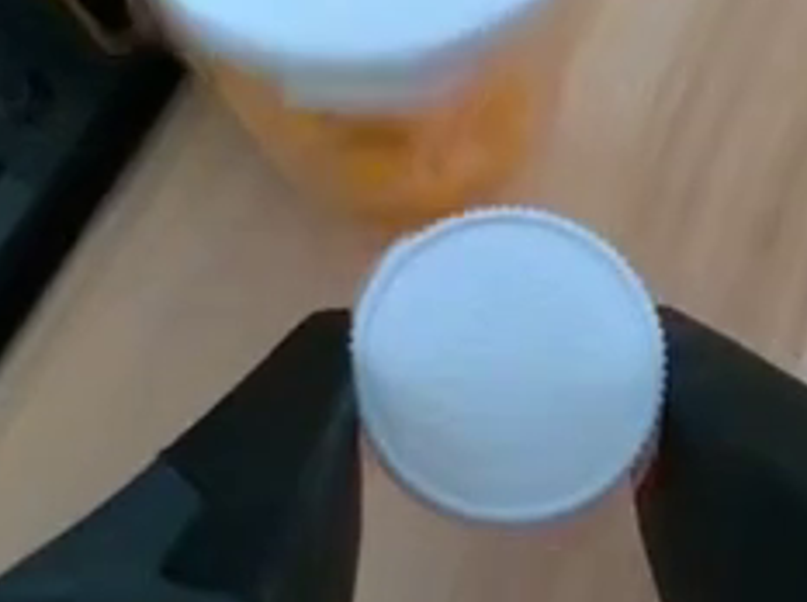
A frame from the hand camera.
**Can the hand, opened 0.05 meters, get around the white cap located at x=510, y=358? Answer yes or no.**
Yes.

